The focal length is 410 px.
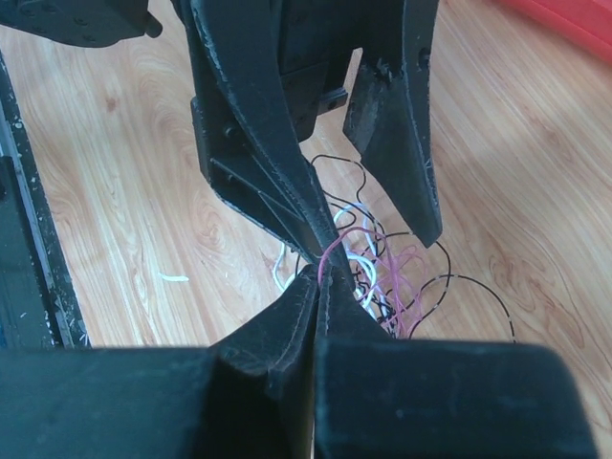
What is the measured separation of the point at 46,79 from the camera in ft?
1.633

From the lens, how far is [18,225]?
0.471m

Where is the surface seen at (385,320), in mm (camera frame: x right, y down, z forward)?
(60, 68, 303)

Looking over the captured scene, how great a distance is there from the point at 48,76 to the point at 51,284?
0.245 metres

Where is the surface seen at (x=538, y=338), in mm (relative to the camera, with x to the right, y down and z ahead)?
(161, 75, 271)

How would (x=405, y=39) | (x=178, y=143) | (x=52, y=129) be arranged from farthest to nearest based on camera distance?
(x=52, y=129), (x=178, y=143), (x=405, y=39)

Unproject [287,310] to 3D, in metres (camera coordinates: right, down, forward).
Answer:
(-0.004, 0.020, 0.100)

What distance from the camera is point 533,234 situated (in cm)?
28.3

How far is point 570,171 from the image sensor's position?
28.0 centimetres

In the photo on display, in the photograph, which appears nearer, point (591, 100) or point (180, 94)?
point (591, 100)

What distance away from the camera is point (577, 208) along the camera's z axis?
0.901ft

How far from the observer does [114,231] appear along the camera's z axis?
1.389 ft

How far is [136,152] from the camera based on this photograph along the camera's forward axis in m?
0.429

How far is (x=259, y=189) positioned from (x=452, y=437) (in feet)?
0.477

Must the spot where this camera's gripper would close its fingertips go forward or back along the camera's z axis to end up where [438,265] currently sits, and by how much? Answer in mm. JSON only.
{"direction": "forward", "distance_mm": 154}

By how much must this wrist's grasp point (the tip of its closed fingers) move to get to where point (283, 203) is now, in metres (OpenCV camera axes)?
(-0.013, -0.028, 0.016)

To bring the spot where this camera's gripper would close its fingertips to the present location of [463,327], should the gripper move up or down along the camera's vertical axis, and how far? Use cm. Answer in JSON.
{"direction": "down", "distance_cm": 5.4}

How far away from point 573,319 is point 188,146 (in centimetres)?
35.6

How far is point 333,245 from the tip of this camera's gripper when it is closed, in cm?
1.4

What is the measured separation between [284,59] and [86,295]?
36.6 centimetres

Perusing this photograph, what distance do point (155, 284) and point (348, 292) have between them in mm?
320

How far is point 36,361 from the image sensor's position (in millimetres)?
35

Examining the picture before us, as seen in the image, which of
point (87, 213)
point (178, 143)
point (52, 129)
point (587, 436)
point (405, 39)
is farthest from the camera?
point (52, 129)

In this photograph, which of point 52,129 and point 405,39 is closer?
point 405,39

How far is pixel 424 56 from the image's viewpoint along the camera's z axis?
0.521 ft

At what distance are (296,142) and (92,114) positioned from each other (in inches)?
15.98
